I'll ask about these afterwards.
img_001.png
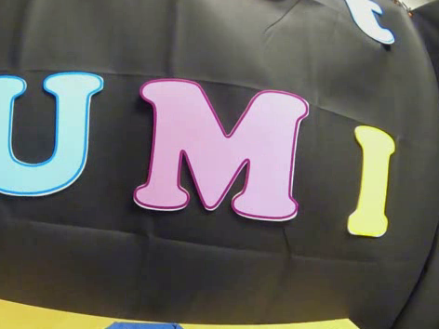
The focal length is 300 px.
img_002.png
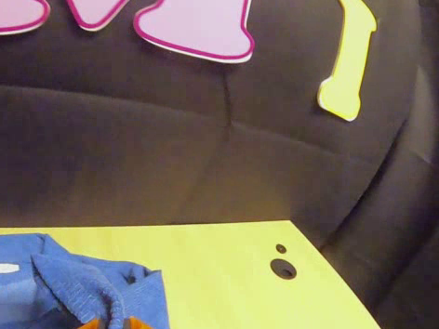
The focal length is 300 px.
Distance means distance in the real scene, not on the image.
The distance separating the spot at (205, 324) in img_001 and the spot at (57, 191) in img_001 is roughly 50.8 cm.
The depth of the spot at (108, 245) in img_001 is 58.5 cm.
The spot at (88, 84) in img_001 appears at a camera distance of 54.7 cm.
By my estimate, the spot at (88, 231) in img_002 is 38.6 cm from the camera.
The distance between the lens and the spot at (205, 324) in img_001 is 63.2 cm.
